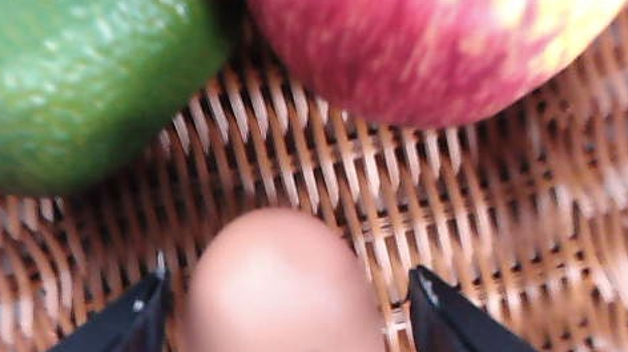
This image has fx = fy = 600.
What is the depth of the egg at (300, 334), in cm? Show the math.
Physical span: about 4.3 cm
Endpoints: (178, 334), (381, 334)
Span in the image = 381 - 178 = 203 px
Distance from the camera = focal length * physical span / span in the image = 600 * 4.3 / 203 = 12.7 cm
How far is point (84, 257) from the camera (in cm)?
15.8
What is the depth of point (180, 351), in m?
0.131
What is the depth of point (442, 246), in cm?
15.2
